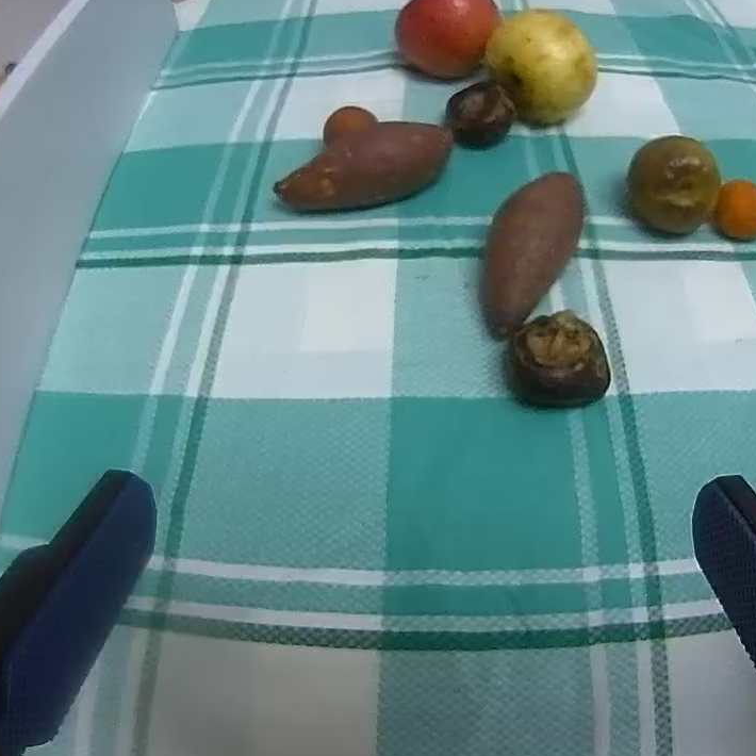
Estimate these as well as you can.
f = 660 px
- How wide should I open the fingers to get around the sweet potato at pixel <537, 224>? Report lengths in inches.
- ~1.4in
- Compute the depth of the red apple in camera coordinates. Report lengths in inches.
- ~15.0in
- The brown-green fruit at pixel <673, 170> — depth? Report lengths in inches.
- ~11.5in
